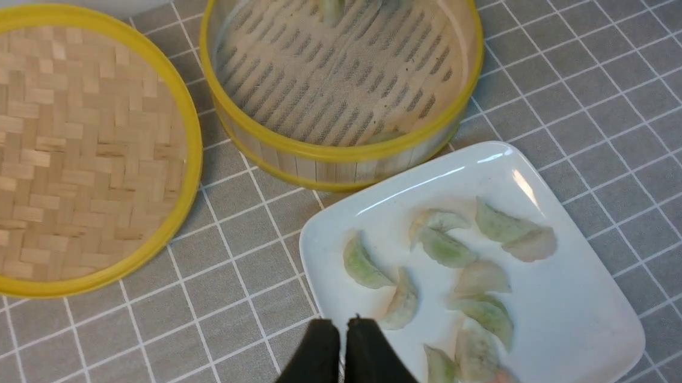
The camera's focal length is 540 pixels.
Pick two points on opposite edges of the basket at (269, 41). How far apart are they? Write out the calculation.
True size ≈ 22.4 cm
Opposite edges: (212, 95), (470, 95)
Size in pixels = 470 - 212 = 258 px
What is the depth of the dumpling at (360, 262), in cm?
45.2
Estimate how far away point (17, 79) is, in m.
0.493
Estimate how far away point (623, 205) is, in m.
0.508
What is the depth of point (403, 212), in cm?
49.4
